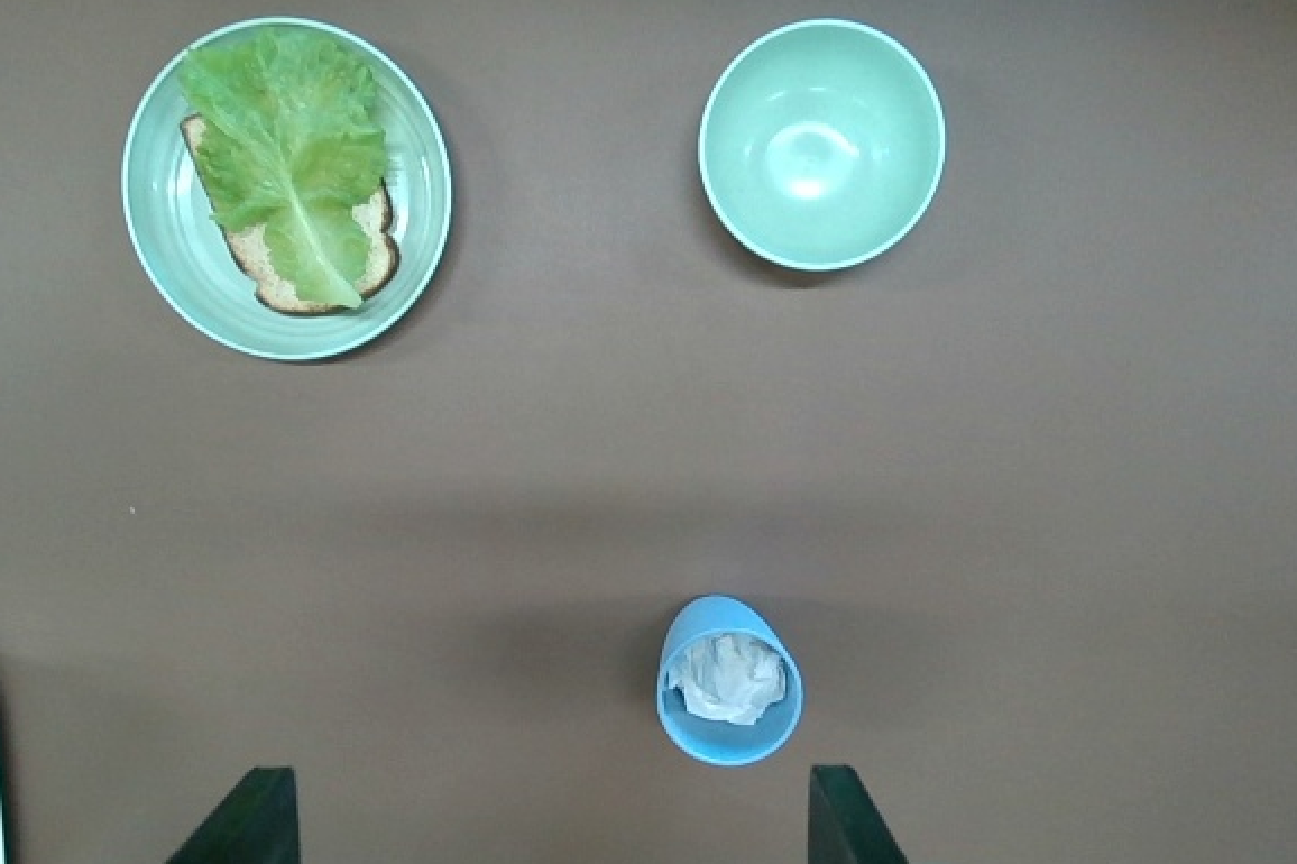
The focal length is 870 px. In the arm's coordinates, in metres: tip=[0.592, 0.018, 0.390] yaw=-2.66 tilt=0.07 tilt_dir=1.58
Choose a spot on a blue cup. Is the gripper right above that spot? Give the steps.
Blue cup: at (710, 739)
Going straight down, the gripper lands at: (615, 458)
Error right in the picture: about 0.054 m
Error up in the picture: about -0.148 m
Picture right, in the arm's axes = (cos(yaw), sin(yaw)) = (cos(-2.66), sin(-2.66)) = (-0.886, -0.463)
Picture up, in the arm's axes = (-sin(yaw), cos(yaw)) = (0.463, -0.886)
Move = error right * picture right + error up * picture up = 0.054 * (-0.886, -0.463) + (-0.148) * (0.463, -0.886) = (-0.116, 0.106) m
Goal = tip + move = (0.592, 0.018) + (-0.116, 0.106) = (0.476, 0.124) m
Length of the move = sqrt((-0.116)^2 + 0.106^2) = 0.157 m
Lined up (within 0.02 m)? 0.157 >= 0.02, so no
